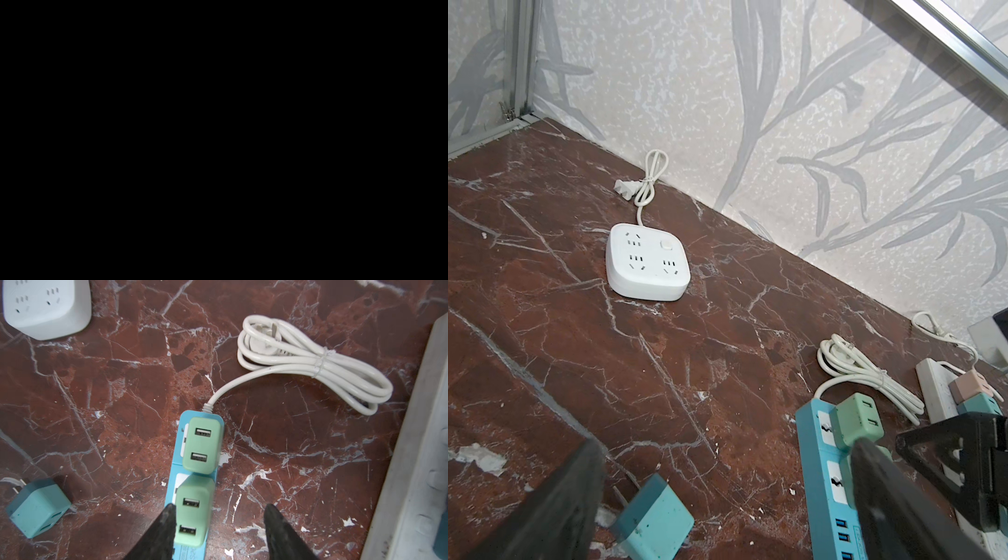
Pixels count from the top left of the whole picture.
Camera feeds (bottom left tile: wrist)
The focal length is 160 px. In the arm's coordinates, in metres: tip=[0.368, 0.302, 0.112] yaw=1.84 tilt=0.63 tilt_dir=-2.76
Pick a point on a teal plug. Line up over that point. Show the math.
Teal plug: pixel (37, 507)
Spot straight below the gripper: (223, 478)
Gap right in the image: about -0.206 m
Gap up in the image: about -0.025 m
Image right, in the arm's axes = (cos(yaw), sin(yaw)) = (cos(1.84), sin(1.84)) = (-0.266, 0.964)
Image up, in the arm's axes = (-sin(yaw), cos(yaw)) = (-0.964, -0.266)
Move = gap right * image right + gap up * image up = -0.206 * (-0.266, 0.964) + (-0.025) * (-0.964, -0.266) = (0.079, -0.192) m
Target = tip + move = (0.368, 0.302) + (0.079, -0.192) = (0.447, 0.110) m
Length of the move = sqrt(0.079^2 + (-0.192)^2) = 0.208 m
Lined up before moving (within 0.02 m)? 0.208 >= 0.02, so no
